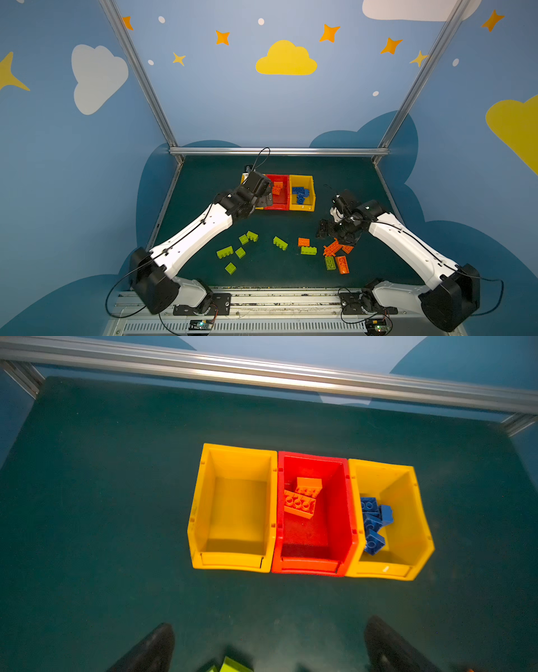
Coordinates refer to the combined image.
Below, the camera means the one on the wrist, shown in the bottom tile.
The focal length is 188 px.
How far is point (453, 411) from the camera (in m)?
0.494
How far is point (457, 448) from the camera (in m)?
0.475
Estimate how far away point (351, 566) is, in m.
0.295
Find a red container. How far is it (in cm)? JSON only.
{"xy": [346, 510], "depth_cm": 29.5}
